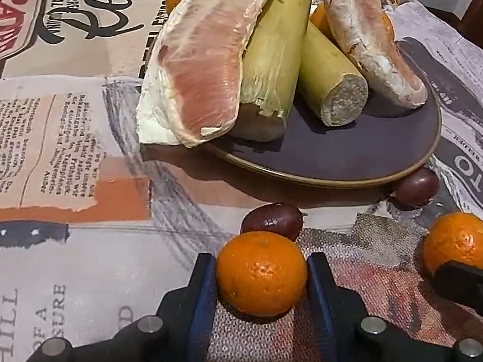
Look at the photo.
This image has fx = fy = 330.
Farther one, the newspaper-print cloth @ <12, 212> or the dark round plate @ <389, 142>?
The dark round plate is farther.
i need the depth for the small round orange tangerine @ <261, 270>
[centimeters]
Roughly 10.6 cm.
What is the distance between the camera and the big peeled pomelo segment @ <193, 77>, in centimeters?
13.7 cm.
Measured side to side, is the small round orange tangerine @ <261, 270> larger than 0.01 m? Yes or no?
Yes.
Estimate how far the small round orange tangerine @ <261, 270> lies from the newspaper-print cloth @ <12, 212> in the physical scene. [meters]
My estimate is 0.112 m.
